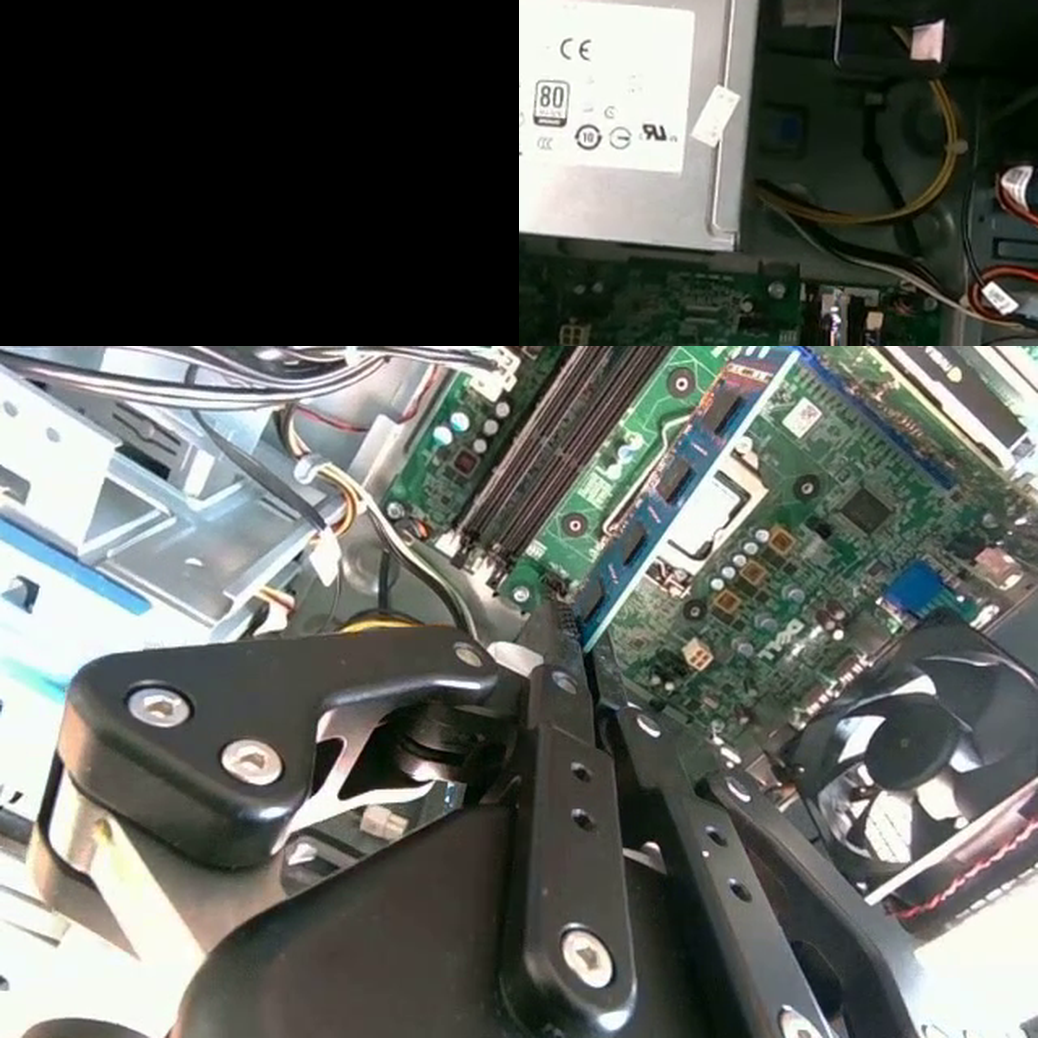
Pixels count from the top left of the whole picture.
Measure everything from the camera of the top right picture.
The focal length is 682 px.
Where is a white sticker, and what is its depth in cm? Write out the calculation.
Pixel: (552, 90)
Edges: (530, 161), (540, 4)
Span in the image = sqrt((540 - 530)^2 + (161 - 4)^2) = 157 px
Actual span ≈ 4.1 cm
Depth = focal length * actual span / span in the image = 682 * 4.1 / 157 = 17.8 cm
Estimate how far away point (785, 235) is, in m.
0.330
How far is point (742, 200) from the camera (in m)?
0.180
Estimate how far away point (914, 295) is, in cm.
32.3
